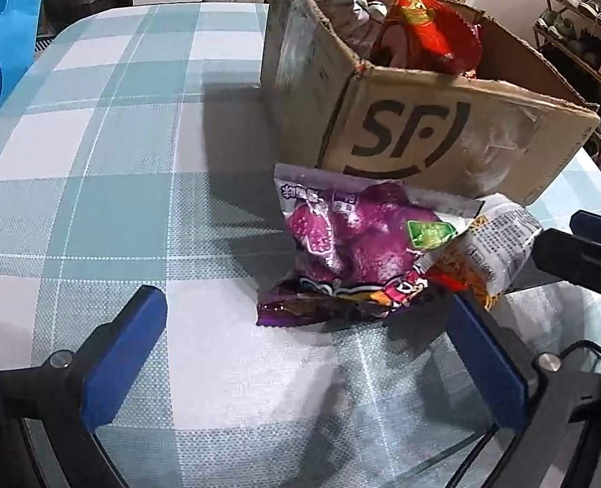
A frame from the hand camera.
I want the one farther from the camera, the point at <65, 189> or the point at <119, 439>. the point at <65, 189>
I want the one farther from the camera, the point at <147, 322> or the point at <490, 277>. the point at <490, 277>
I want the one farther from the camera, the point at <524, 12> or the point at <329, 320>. the point at <524, 12>
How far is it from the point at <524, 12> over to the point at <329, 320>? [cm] ~276.6 cm
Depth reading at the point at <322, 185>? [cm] Close to 15.6 cm.
